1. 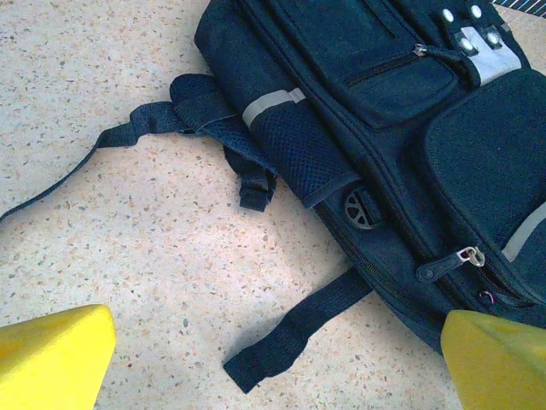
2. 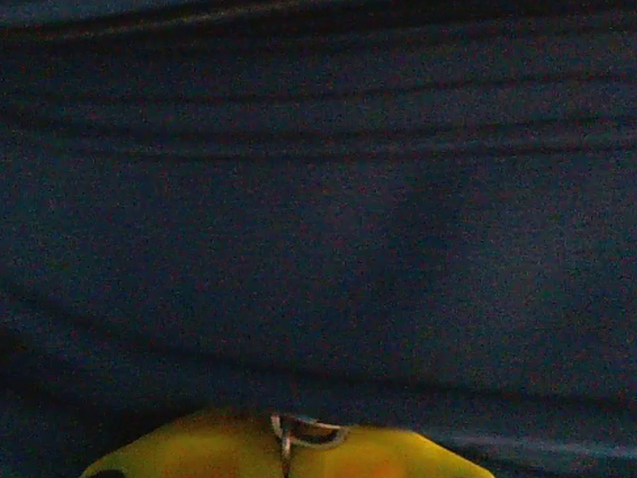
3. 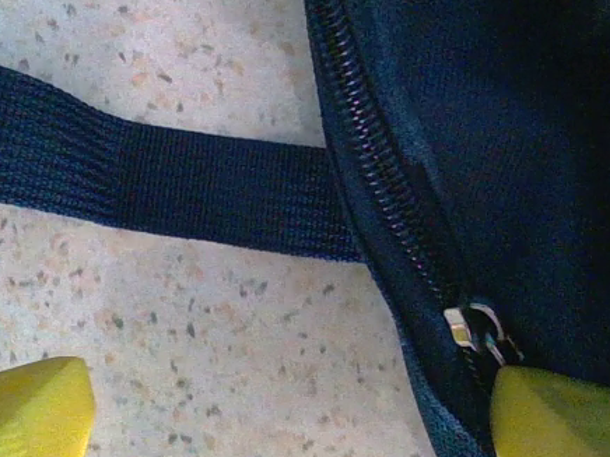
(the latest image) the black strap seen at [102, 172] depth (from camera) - 12 centimetres.
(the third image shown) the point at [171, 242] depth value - 13 centimetres.
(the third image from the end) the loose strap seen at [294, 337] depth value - 23 centimetres.
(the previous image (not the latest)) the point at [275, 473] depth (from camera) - 6 centimetres.
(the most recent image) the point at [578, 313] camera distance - 11 centimetres.
